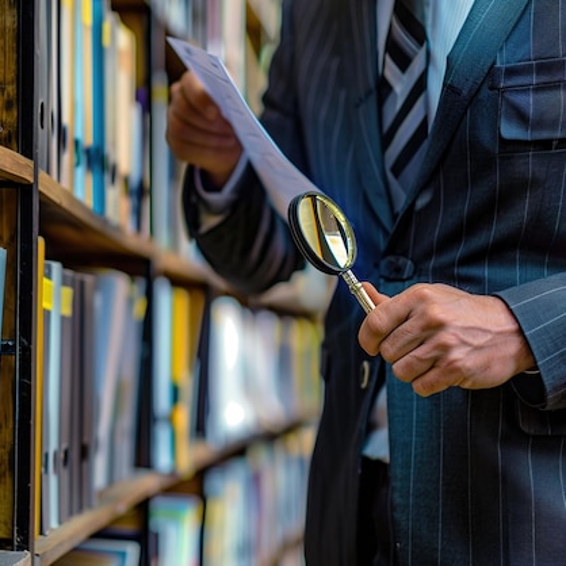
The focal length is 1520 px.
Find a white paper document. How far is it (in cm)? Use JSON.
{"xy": [245, 127], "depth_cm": 156.8}
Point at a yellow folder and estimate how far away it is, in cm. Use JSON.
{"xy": [38, 390], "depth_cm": 161.7}
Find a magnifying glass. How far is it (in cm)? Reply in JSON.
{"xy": [327, 240], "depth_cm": 146.5}
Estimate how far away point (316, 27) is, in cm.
177.6
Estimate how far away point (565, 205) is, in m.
1.492
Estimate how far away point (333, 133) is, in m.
1.724
